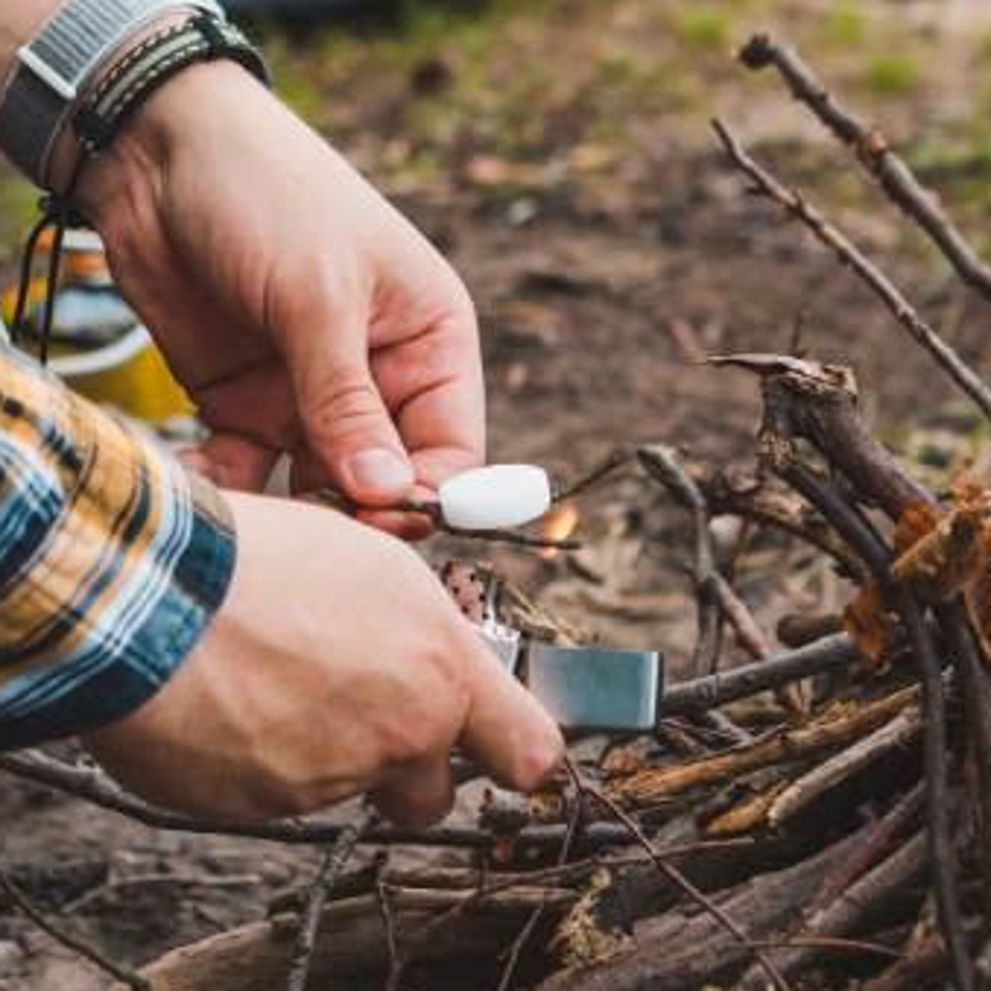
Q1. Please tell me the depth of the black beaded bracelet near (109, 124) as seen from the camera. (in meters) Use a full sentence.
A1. Along the camera's viewing axis, the black beaded bracelet near (109, 124) is 0.609 meters out.

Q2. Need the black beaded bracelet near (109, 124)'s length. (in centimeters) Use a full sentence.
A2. In the real world, the longest dimension of the black beaded bracelet near (109, 124) is about 9.7 centimeters.

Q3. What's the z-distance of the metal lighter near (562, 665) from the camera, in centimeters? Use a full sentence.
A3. The metal lighter near (562, 665) has a depth from the camera of 53.2 centimeters.

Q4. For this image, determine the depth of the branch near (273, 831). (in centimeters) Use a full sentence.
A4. The estimated depth of the branch near (273, 831) from the camera is 57.0 centimeters.

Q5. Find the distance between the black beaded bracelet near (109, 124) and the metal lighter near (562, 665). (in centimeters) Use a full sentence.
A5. From the black beaded bracelet near (109, 124) to the metal lighter near (562, 665) it is 19.0 centimeters.

